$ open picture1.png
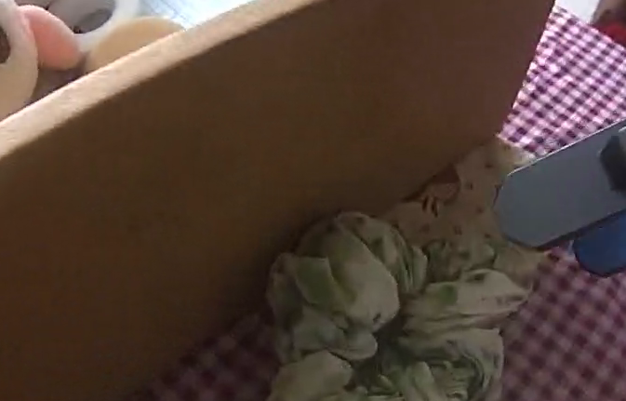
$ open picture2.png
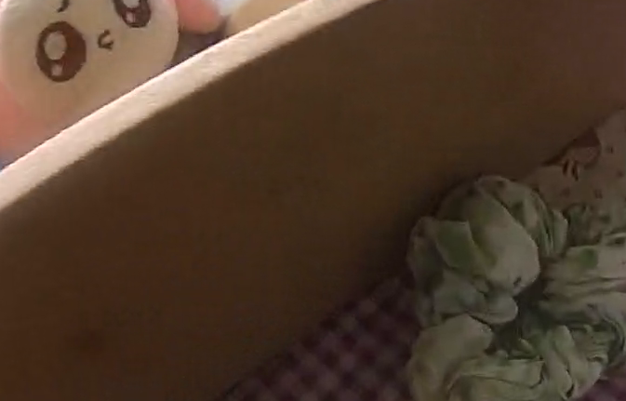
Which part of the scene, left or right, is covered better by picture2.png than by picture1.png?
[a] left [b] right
[a]
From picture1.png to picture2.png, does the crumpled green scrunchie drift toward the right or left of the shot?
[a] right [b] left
[a]
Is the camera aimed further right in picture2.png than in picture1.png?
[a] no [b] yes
[a]
